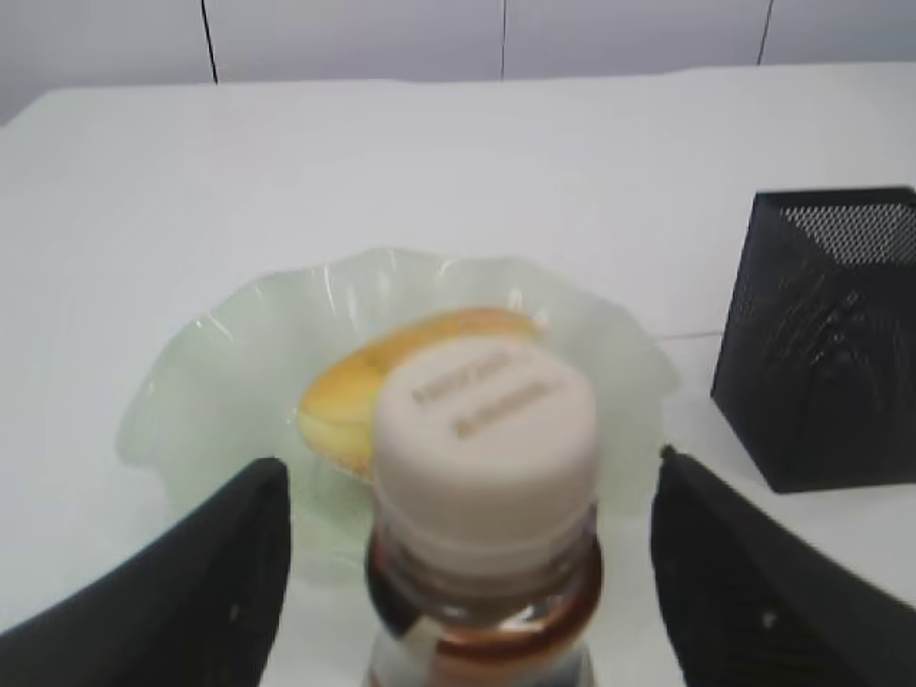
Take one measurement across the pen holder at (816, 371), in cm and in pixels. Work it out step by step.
Actual size ≈ 13.4 cm
Opposite edges: (813, 192), (813, 488)
Size in the image = 488 − 192 = 296 px
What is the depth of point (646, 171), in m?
0.650
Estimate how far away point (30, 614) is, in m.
0.259
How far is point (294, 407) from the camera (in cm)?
33.9
